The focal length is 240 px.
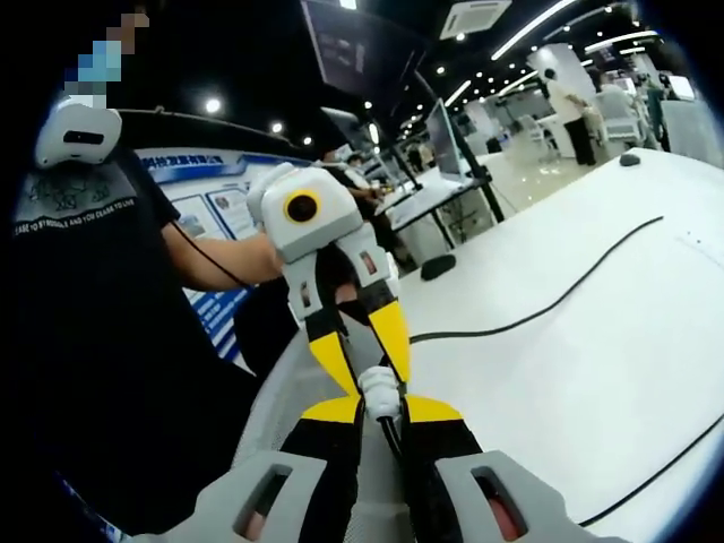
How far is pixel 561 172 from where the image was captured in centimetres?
242.0

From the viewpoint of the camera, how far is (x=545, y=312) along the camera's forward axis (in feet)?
0.94

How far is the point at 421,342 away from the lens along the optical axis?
0.41 metres

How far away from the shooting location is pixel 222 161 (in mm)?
1975

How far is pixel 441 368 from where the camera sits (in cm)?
33.4

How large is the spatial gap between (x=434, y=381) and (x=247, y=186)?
275.5 centimetres

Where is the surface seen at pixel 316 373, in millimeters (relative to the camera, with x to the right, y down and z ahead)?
(-78, 127, 307)

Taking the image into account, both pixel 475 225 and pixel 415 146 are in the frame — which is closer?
pixel 475 225

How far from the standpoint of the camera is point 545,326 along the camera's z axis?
0.884 feet

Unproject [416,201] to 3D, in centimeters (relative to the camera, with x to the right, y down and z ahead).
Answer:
(15.3, -27.7, 79.0)

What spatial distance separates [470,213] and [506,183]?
55.5cm

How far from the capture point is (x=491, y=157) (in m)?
1.67

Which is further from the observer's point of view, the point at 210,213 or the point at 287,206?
the point at 210,213

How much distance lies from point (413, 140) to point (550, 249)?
18.334 ft

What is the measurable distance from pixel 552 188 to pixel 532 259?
289.4 cm

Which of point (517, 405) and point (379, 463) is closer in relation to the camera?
point (517, 405)

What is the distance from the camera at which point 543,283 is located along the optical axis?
33.5cm

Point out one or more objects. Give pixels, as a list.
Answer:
- small white cable gland (381, 394)
- dark cable stub (394, 438)
